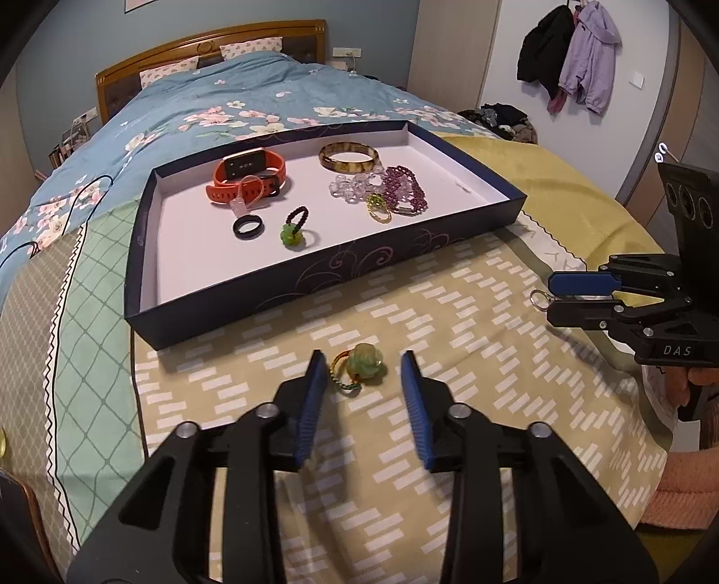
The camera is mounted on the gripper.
In terms of distance from the viewer, the green flower charm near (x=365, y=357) is, compared with the orange watch, closer.
The answer for where the orange watch is vertically in the image relative to the green flower charm is up.
